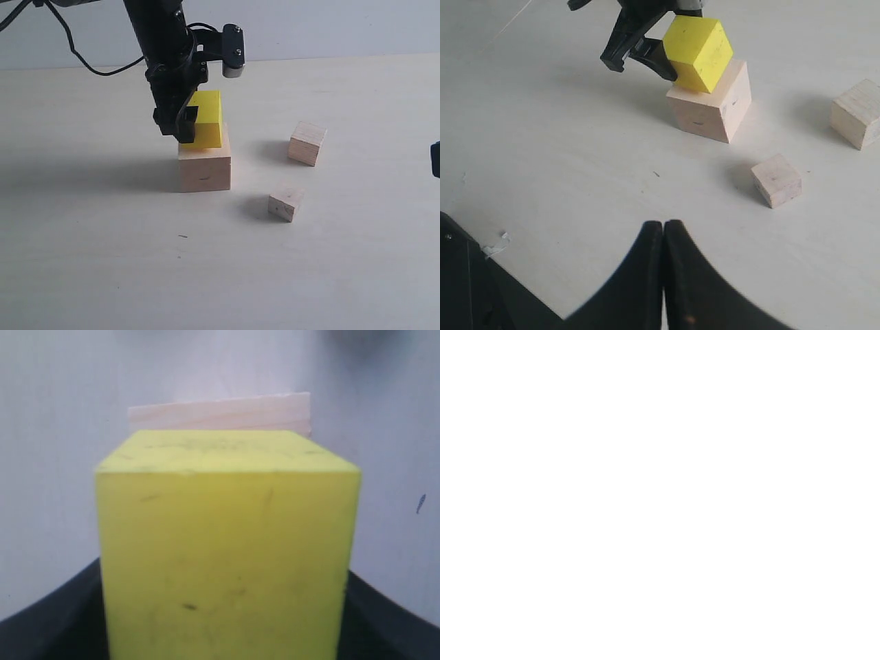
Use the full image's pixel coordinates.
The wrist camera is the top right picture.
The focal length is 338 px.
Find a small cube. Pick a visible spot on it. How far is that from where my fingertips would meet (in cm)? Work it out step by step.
Where the fingertips would meet: at (663, 247), depth ≈ 12.0 cm
Small cube: at (777, 180), depth ≈ 37.8 cm
Ahead = object depth − fingertip depth = 37.8 − 12.0 = 25.8 cm
Right of the fingertips ≈ 13.0 cm
Down from the fingertips ≈ -0.2 cm
Straight-line distance = √(ahead² + right² + down²) = √(25.8² + 13.0² + (-0.2)²) = 28.9 cm
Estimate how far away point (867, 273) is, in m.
0.340
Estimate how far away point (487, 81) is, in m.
0.778
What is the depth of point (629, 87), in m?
0.608
